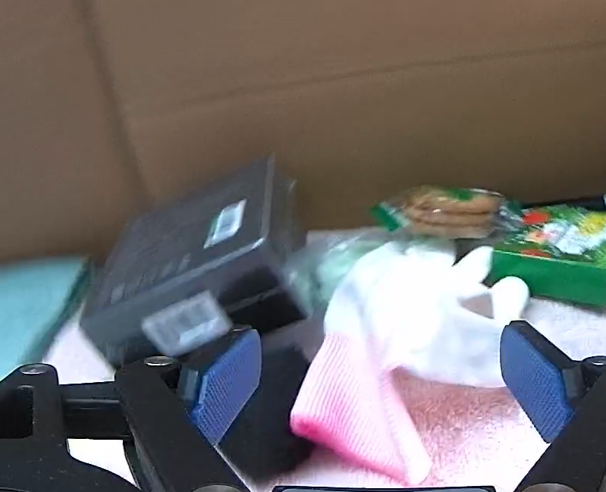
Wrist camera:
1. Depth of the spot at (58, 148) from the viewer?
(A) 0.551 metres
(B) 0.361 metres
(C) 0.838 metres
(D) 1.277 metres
B
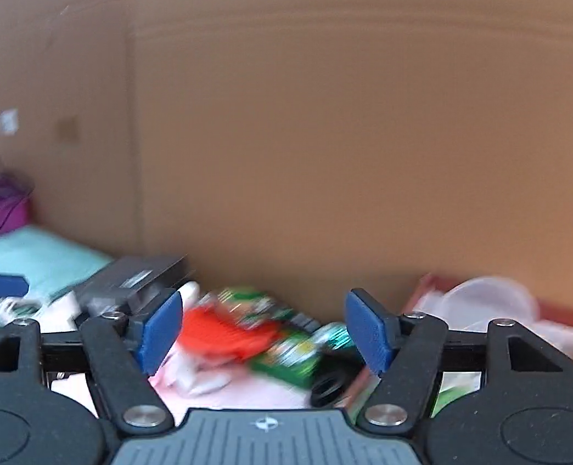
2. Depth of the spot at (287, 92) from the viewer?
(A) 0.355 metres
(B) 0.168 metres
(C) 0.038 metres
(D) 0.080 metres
A
